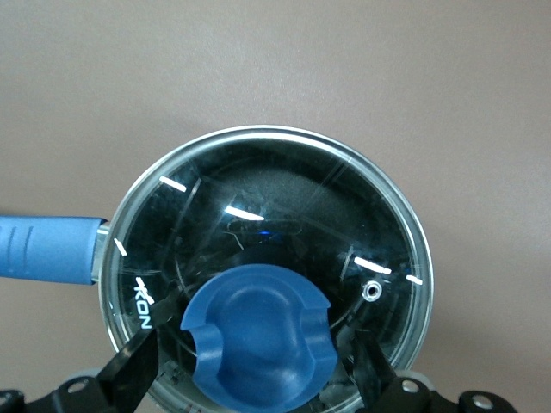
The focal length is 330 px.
Question: Facing the camera, which way do I nudge the long blue handle so it gets nearer the lid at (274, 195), my left or right?
Answer: left

Question: If the lid and the long blue handle were accidentally swapped, on which side of the long blue handle would the lid then be, right or left?
Answer: left

